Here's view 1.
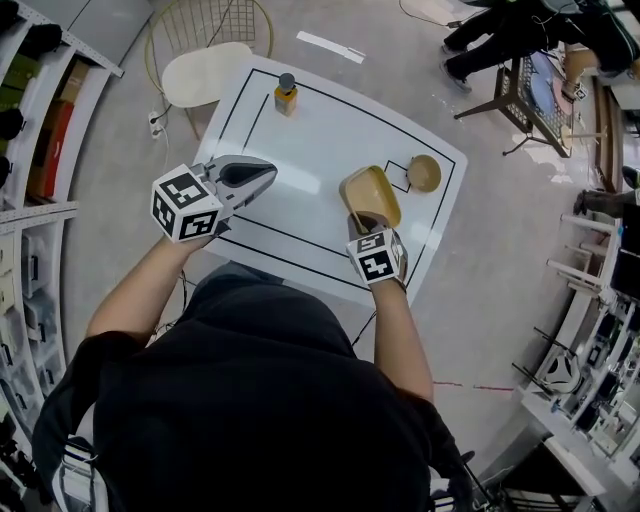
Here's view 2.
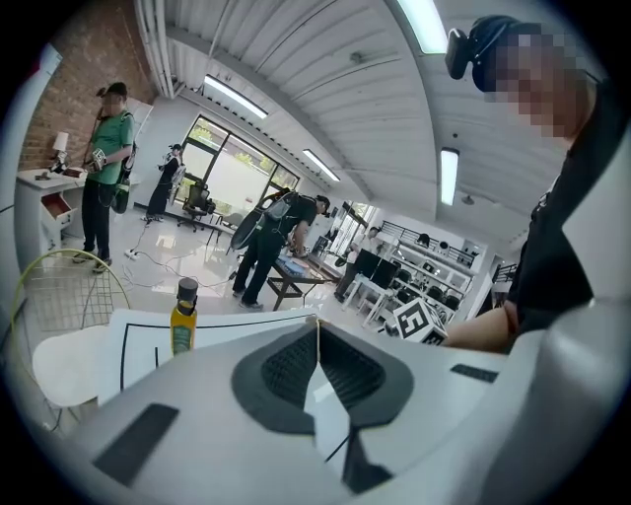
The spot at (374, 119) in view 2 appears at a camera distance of 1.58m.
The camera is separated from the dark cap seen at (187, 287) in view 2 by 0.20m.
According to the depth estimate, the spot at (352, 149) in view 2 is 2.52m from the camera.
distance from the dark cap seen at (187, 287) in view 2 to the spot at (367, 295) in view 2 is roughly 3.55m
